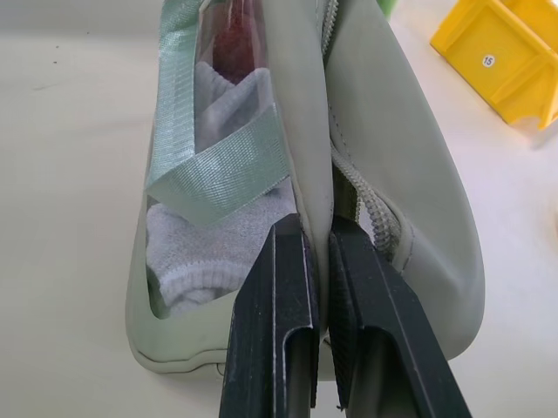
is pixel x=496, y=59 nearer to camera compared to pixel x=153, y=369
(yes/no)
No
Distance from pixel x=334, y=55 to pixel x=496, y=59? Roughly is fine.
Roughly 38 cm
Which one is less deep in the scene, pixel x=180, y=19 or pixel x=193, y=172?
Pixel x=193, y=172
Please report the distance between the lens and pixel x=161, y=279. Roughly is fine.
Roughly 15 cm
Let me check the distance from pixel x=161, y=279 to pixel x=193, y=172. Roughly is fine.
Roughly 6 cm
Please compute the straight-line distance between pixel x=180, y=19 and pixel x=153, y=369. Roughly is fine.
Roughly 18 cm
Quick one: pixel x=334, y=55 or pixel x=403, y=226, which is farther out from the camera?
Pixel x=334, y=55
